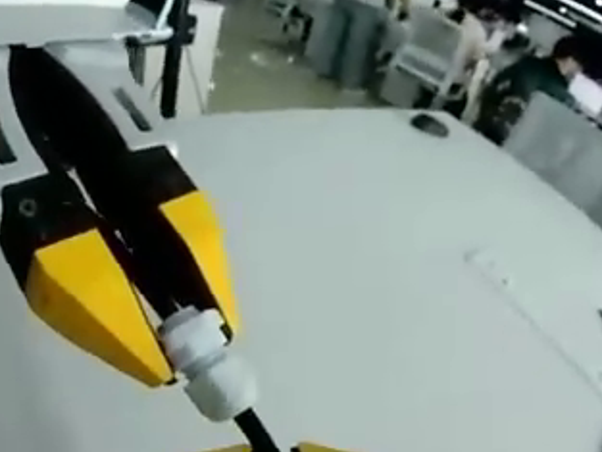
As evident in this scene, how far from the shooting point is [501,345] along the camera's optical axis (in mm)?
408

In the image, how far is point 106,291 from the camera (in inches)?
3.82

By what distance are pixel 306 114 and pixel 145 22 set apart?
36.2 cm

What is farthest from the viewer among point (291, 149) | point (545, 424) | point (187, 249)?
point (291, 149)

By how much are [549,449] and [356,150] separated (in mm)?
550

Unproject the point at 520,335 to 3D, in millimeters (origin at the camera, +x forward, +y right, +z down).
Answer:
(430, 268, 127)

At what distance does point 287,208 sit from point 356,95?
323.4 cm

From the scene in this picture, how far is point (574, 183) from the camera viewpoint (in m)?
0.898

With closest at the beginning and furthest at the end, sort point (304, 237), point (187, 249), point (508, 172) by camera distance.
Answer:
point (187, 249), point (304, 237), point (508, 172)

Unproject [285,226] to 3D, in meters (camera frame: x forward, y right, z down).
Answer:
(0.474, -0.018, 0.000)

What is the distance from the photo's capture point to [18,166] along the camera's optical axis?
0.094 meters

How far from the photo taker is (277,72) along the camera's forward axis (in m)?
3.454

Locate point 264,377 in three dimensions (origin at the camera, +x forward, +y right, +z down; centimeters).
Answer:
(30.5, -2.7, 12.0)

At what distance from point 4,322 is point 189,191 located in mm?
264

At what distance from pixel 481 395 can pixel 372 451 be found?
0.140 m

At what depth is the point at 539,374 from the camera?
0.385 m

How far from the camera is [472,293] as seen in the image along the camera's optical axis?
18.41 inches

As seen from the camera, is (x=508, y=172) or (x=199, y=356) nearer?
(x=199, y=356)

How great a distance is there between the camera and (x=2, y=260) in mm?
314

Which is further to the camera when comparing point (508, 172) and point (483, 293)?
point (508, 172)

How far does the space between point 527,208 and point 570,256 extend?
5.64 inches

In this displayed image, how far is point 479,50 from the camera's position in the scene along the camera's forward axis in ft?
9.402

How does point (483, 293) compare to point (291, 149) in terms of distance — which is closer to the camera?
point (483, 293)
